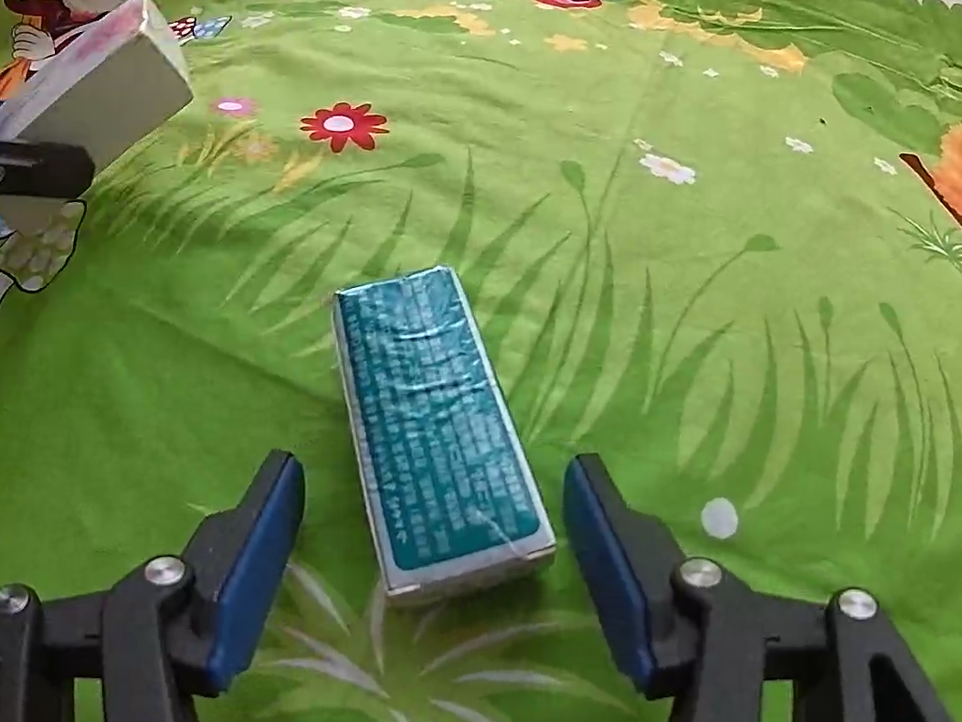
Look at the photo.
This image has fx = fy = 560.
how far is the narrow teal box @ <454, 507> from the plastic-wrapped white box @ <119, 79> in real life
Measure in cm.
It comes to 16.5 cm.
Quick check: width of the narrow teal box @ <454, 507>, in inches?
About 1.2 in.
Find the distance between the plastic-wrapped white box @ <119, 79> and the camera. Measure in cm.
I'd estimate 15.2 cm.
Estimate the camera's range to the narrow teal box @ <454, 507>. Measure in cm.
Looks like 10.1 cm.
